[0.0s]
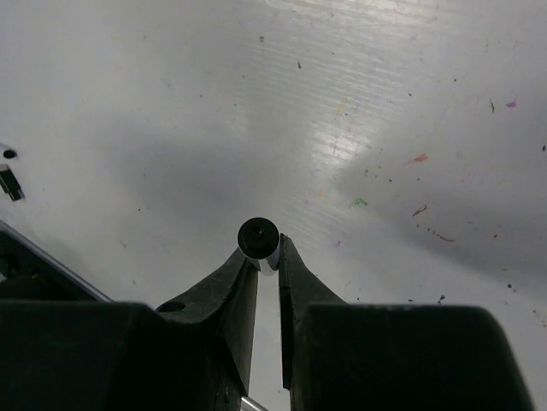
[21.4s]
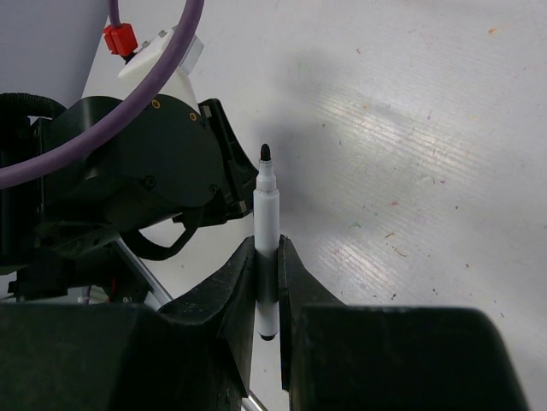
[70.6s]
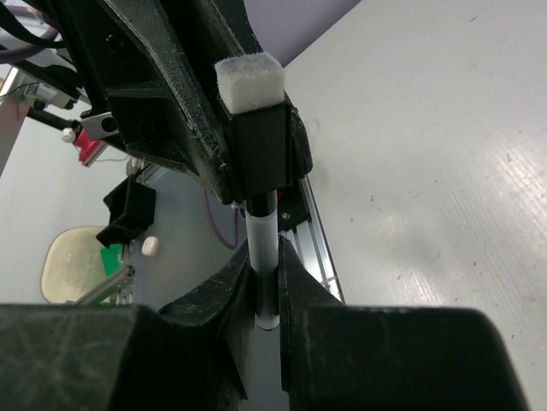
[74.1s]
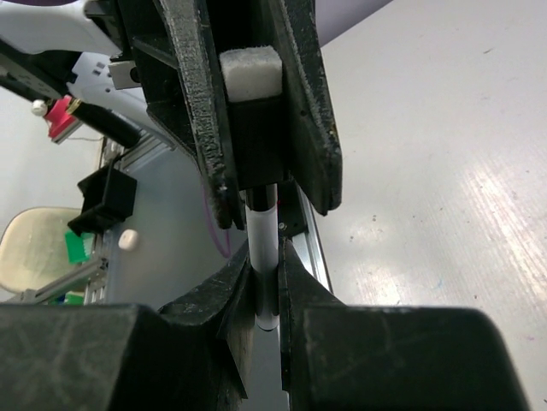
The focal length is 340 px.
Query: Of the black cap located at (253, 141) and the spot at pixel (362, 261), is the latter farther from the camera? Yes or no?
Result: Yes
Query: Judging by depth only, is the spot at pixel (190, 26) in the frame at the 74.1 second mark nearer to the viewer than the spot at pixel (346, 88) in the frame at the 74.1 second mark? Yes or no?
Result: Yes
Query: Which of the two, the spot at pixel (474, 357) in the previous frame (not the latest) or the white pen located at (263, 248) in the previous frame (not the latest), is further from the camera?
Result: The white pen located at (263, 248) in the previous frame (not the latest)
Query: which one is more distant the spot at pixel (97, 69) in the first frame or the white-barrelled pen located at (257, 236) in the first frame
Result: The spot at pixel (97, 69) in the first frame
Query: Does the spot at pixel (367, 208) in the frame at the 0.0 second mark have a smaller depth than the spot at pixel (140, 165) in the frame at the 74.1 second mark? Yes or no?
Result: Yes
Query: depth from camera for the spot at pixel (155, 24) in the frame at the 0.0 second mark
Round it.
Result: ~8 inches
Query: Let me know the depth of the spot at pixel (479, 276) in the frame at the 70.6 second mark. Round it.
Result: ~13 inches
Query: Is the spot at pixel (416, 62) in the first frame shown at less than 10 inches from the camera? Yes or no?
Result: Yes
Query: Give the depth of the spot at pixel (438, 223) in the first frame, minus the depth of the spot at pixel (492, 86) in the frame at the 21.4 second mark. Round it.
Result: -3 inches
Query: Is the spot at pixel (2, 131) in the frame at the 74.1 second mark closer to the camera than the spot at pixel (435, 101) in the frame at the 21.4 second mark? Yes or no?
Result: No
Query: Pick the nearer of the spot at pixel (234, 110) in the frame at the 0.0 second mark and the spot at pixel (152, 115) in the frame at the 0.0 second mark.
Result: The spot at pixel (234, 110) in the frame at the 0.0 second mark
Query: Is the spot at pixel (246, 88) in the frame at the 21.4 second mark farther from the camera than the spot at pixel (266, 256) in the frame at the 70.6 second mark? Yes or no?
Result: Yes
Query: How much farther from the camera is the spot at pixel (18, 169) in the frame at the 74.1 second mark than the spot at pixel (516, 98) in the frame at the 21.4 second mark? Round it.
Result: 76 inches
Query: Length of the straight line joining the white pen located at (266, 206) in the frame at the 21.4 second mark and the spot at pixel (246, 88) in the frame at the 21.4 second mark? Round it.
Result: ~12 inches
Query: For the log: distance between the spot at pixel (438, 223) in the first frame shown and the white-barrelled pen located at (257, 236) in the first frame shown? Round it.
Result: ~4 inches
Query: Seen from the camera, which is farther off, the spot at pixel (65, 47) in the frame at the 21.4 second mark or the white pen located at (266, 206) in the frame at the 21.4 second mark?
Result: The spot at pixel (65, 47) in the frame at the 21.4 second mark
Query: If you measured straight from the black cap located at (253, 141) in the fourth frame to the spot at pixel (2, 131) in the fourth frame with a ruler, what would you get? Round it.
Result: ~112 inches
